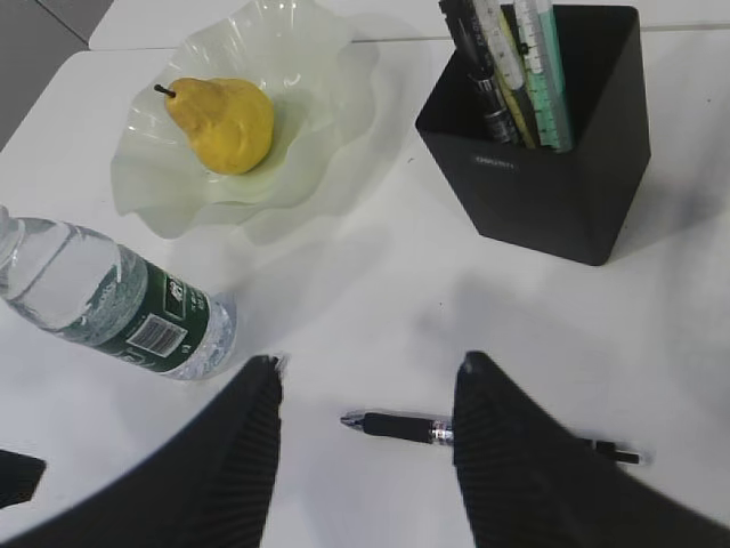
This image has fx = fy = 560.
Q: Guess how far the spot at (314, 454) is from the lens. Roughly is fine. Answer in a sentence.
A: The range from the camera to the spot at (314, 454) is 32cm.
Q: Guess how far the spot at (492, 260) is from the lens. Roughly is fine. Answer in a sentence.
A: The range from the camera to the spot at (492, 260) is 32cm.
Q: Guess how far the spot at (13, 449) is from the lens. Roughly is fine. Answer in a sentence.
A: The range from the camera to the spot at (13, 449) is 44cm.
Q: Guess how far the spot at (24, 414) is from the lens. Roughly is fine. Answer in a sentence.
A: The range from the camera to the spot at (24, 414) is 45cm.
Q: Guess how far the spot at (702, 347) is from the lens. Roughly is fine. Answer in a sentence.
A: The range from the camera to the spot at (702, 347) is 25cm.
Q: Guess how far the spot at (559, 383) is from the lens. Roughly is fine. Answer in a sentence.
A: The range from the camera to the spot at (559, 383) is 27cm.
